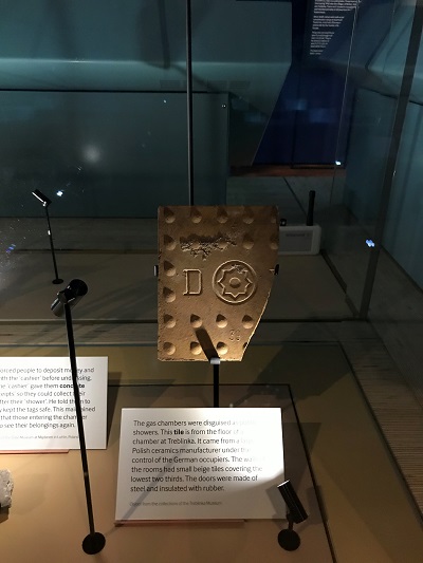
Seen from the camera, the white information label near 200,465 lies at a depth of 66.6 cm.
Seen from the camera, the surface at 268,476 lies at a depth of 66.6 cm.
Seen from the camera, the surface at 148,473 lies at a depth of 66.6 cm.
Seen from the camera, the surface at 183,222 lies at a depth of 67.1 cm.
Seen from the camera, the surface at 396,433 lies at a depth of 77.3 cm.
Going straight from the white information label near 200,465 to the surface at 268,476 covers 6.4 cm.
